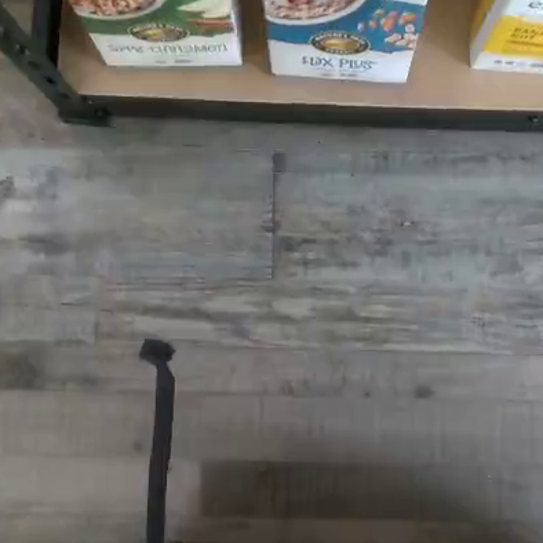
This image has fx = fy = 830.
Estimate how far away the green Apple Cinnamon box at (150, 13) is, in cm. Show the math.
Real size ≈ 12.7 cm
Endpoints: (76, 13), (237, 13)
Size in pixels = 237 - 76 = 161 px
Depth = focal length · real size / size in pixels = 830 · 12.7 / 161 = 65.5 cm
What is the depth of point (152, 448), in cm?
83.7
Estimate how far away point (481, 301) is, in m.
0.836
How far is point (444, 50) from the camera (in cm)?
77.9
